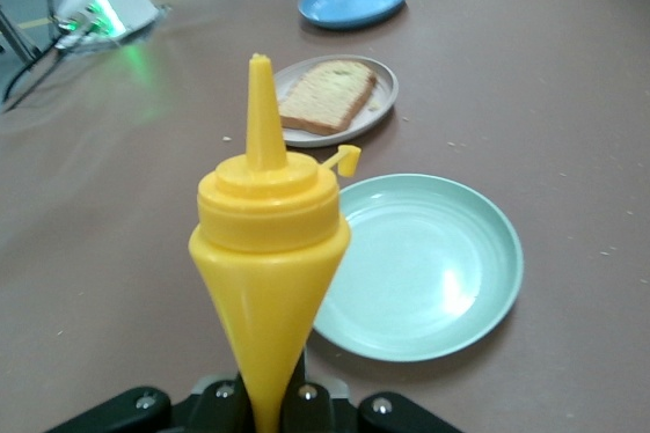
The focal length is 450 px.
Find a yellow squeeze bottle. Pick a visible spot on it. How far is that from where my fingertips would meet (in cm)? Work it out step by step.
Where the fingertips would meet: at (281, 359), depth: about 16.4 cm
Yellow squeeze bottle: at (270, 237), depth: about 10.5 cm
Forward = object depth - fingertip depth = 10.5 - 16.4 = -5.9 cm
Right of the fingertips: about 0.1 cm
Down from the fingertips: about -5.0 cm
Straight-line distance = sqrt(forward^2 + right^2 + down^2) = sqrt((-5.9)^2 + 0.1^2 + (-5.0)^2) = 7.7 cm
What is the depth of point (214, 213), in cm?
10.6
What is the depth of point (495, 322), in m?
0.331
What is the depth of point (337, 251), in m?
0.112
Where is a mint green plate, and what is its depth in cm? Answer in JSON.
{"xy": [428, 278], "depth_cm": 39.4}
